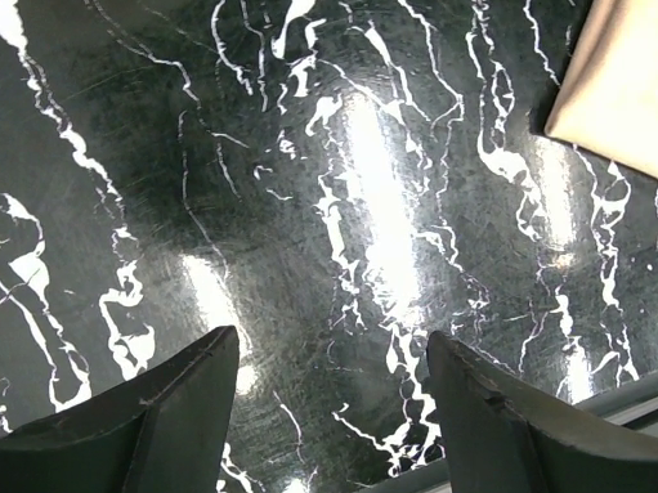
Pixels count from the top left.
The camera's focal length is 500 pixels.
Q1. How much lateral travel brings the tool tip in line with the tan t-shirt located at (654, 95)? (in mm)
A1. right: 166

Q2. Ignoring left-right and up-down, how far ahead of the fingers along the gripper's axis is the tan t-shirt located at (654, 95)? (in mm) Just the number.
A2. 162

